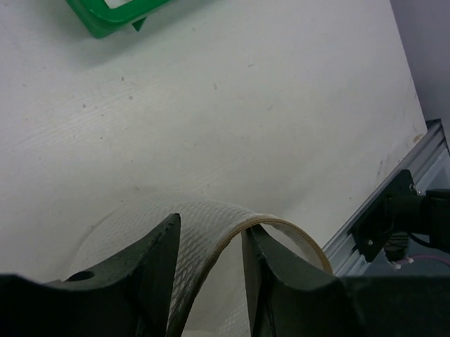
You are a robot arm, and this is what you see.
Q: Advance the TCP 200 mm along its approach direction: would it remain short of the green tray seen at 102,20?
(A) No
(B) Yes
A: A
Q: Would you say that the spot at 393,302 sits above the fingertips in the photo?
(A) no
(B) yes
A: A
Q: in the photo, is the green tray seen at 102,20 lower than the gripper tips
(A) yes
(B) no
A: B
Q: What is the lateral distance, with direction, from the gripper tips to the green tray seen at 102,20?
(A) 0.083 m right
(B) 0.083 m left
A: B
